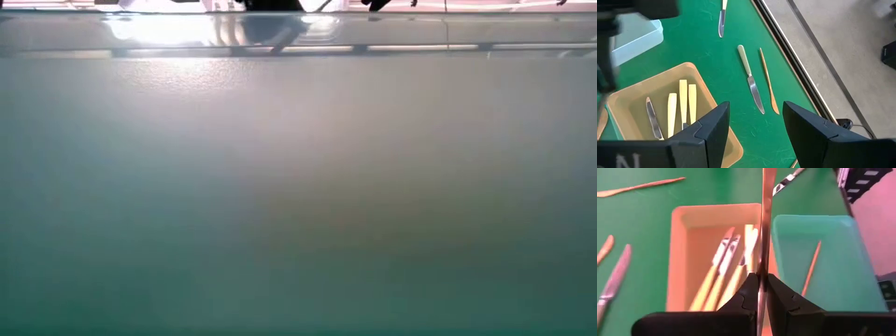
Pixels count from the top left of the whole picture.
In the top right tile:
Q1. What's the remaining forward stroke to the cream-handled knife @ <750, 79> (millimetres)?
A1. 335 mm.

